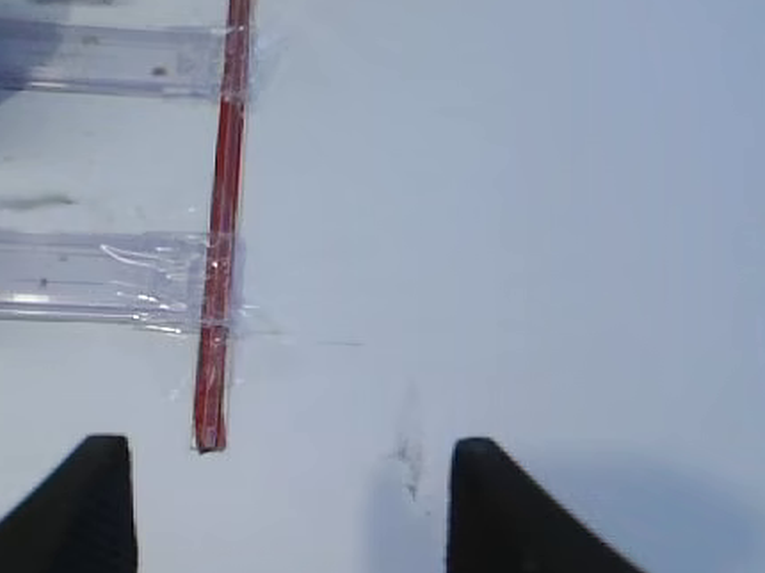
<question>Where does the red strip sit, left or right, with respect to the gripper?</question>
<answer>left</answer>
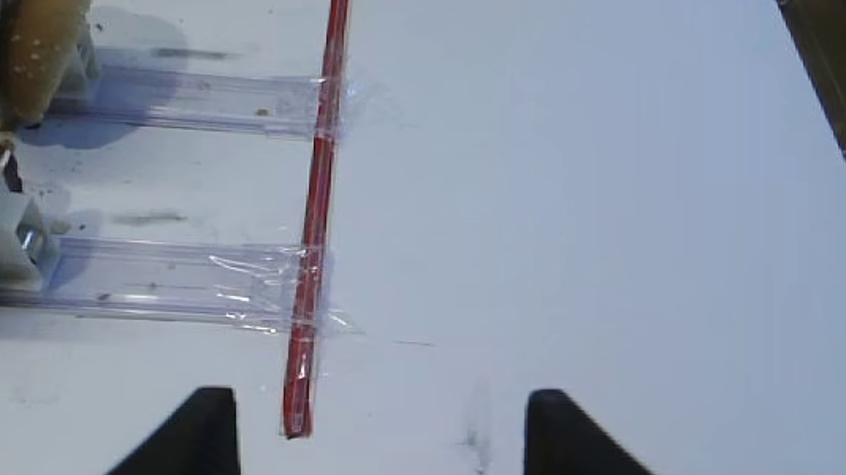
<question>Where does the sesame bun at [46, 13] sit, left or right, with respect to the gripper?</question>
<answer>left</answer>
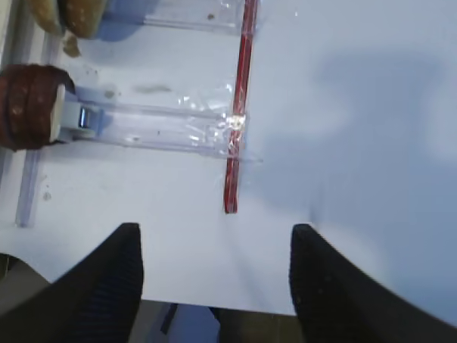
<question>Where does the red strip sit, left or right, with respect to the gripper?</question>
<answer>right</answer>
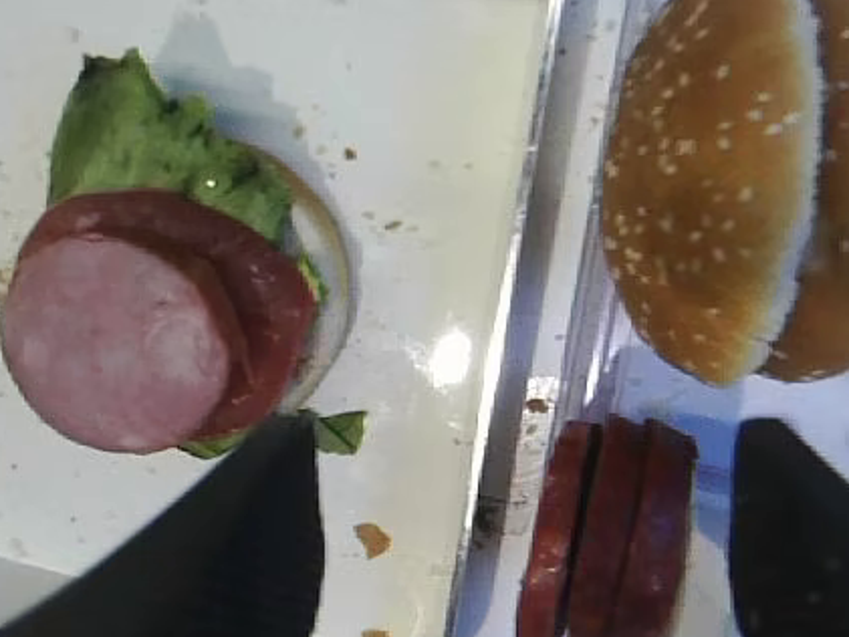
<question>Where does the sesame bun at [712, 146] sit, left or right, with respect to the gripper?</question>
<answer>right</answer>
